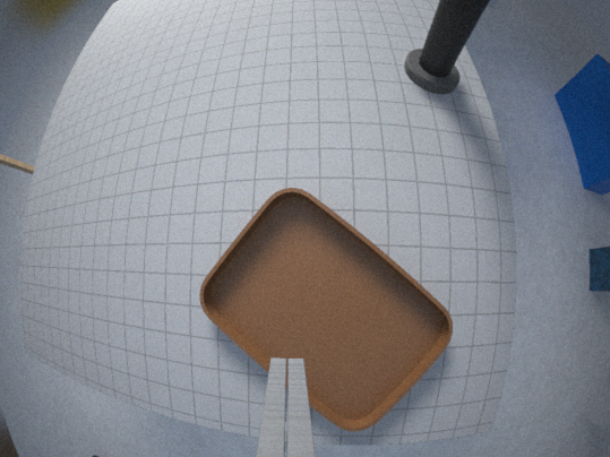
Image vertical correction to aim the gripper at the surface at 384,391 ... down
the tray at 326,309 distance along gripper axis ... 0.175 meters
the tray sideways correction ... 0.044 meters right
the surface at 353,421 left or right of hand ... right
